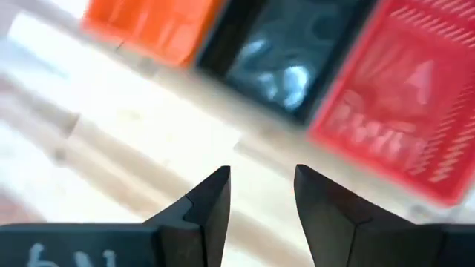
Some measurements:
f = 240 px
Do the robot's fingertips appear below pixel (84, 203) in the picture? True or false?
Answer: False.
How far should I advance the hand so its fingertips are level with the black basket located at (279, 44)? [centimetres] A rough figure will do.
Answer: 18 cm.
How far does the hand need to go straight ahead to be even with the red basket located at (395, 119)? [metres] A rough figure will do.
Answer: 0.14 m.
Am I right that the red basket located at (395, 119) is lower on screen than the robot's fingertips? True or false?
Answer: False.
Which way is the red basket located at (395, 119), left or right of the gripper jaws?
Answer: Right.
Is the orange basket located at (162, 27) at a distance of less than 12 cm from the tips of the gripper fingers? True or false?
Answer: False.
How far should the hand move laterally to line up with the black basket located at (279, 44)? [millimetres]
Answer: 35 mm to the right.
